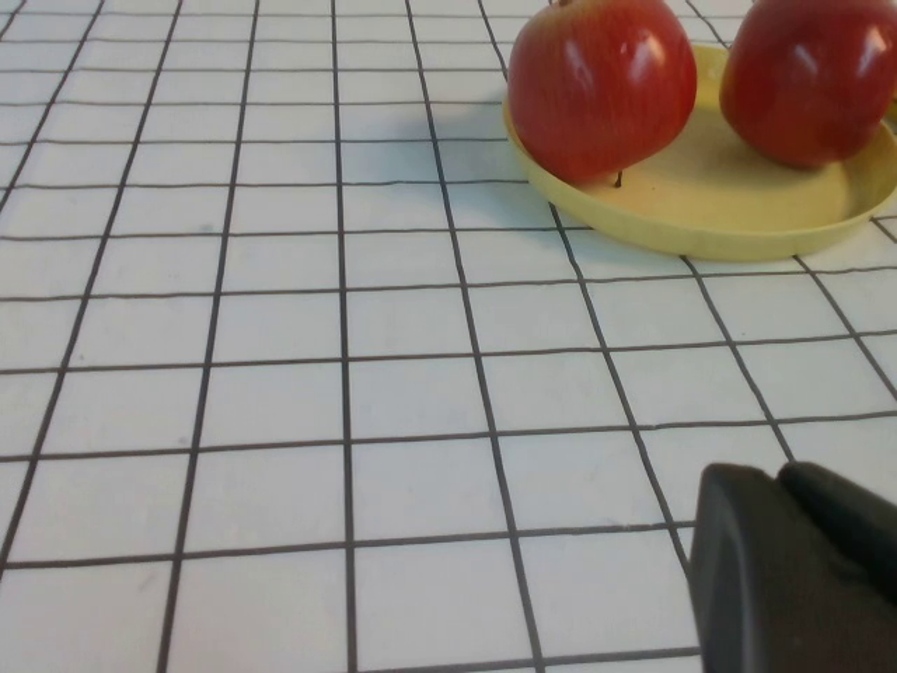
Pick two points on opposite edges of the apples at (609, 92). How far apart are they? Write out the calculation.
Physical size ≈ 7.9 cm
Edge pixels: (508, 92), (695, 92)
Size in pixels = 695 − 508 = 187 px
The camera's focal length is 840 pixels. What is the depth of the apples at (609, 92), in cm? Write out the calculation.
Depth = focal length × physical size ÷ size in pixels = 840 × 7.9 ÷ 187 = 35.5 cm
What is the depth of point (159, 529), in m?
0.25
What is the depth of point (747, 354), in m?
0.31
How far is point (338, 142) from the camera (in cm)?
41.5
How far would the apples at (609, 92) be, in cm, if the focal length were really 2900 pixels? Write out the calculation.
Depth = focal length × physical size ÷ size in pixels = 2900 × 7.9 ÷ 187 = 122.5 cm
